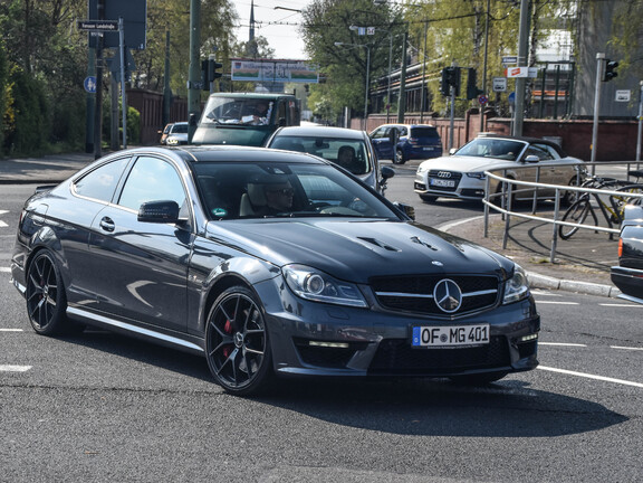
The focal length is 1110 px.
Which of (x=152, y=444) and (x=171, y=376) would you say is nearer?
(x=152, y=444)

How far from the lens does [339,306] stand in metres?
5.80

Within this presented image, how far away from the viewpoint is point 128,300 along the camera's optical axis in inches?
282

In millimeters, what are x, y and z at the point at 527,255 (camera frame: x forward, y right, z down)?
(15404, 2852, 193)

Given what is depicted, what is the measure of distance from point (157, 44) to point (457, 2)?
20.8 metres

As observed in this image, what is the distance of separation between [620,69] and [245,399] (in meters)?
52.3

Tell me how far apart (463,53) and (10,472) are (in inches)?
2546

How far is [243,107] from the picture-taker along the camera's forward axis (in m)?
25.3

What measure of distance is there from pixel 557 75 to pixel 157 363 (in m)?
48.5

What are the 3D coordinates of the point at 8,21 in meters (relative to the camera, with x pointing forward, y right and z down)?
(42.48, -12.01, -8.41)

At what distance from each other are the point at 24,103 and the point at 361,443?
3117 cm

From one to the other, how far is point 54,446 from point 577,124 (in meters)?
50.1

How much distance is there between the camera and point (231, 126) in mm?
24918

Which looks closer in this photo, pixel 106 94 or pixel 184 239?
pixel 184 239

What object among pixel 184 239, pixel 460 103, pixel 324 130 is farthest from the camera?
pixel 460 103

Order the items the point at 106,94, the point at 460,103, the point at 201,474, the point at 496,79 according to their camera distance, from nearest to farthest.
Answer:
the point at 201,474 < the point at 496,79 < the point at 106,94 < the point at 460,103

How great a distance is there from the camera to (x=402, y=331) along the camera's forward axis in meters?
5.81

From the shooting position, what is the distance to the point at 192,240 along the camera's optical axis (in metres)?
6.66

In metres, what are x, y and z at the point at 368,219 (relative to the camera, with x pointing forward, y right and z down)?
(7.08, 0.30, -0.14)

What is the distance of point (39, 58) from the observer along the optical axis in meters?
45.2

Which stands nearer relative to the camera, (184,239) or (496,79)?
(184,239)

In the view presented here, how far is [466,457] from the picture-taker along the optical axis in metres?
5.09

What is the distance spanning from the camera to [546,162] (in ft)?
79.3
